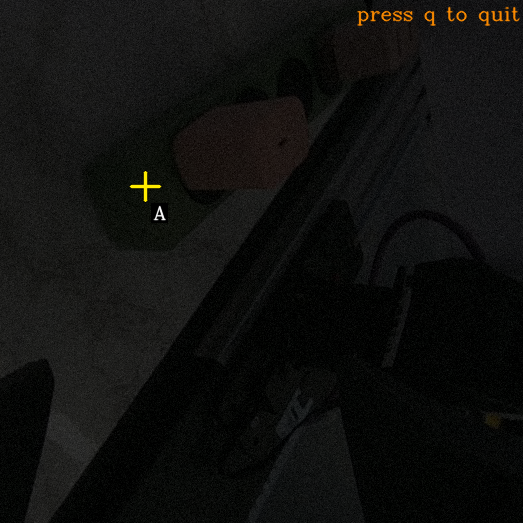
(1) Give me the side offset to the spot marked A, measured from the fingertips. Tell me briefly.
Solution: Roughly 0.021 m to the left for the spot marked A.
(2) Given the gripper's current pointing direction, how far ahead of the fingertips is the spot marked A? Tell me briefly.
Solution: Something like 0.098 m.
